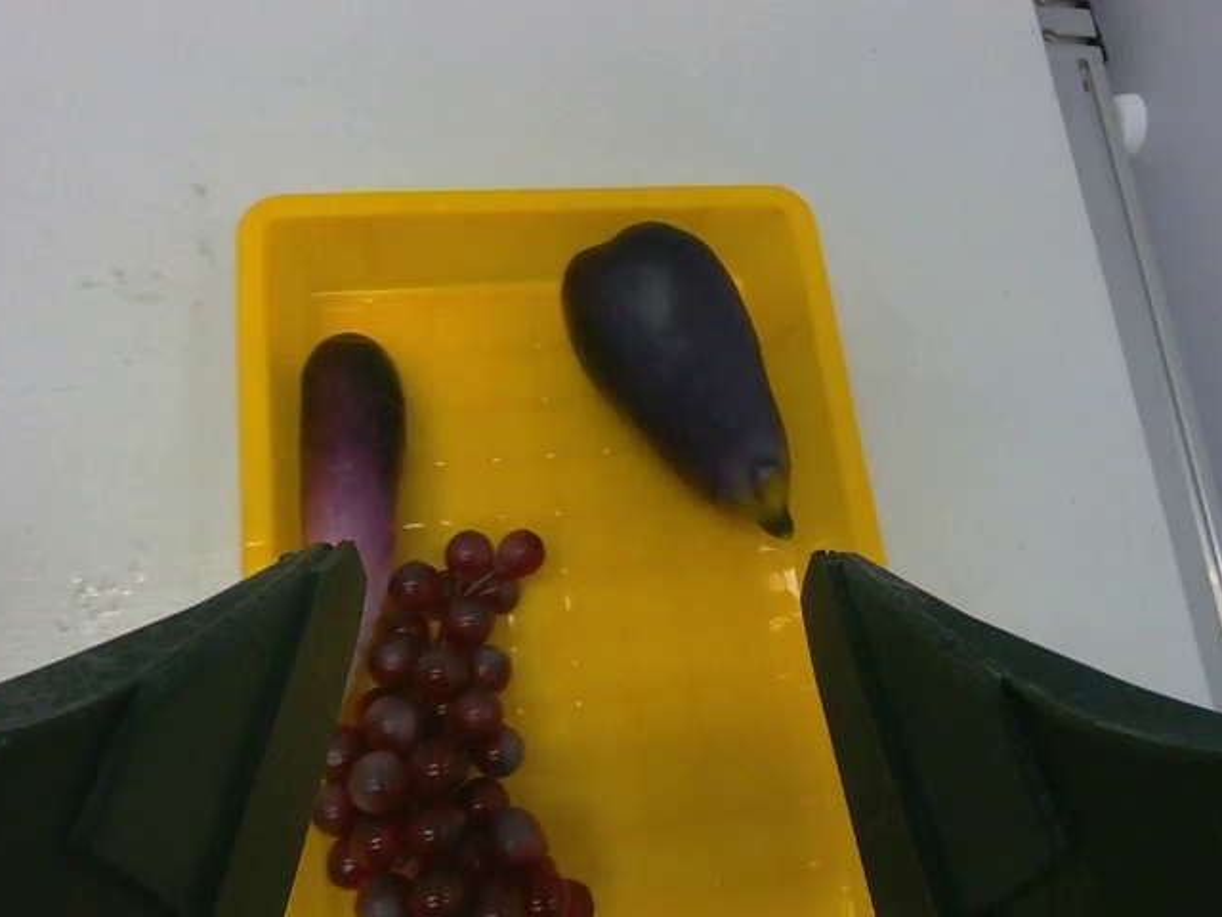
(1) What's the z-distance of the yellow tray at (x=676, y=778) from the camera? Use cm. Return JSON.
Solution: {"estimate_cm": 35.5}
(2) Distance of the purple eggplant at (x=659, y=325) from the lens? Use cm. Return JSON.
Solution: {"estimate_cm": 33.7}
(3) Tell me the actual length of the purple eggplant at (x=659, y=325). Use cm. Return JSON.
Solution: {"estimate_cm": 13.1}
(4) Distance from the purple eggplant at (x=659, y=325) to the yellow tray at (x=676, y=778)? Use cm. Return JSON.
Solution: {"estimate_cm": 19.2}
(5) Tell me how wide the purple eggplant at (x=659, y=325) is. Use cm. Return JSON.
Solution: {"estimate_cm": 6.0}
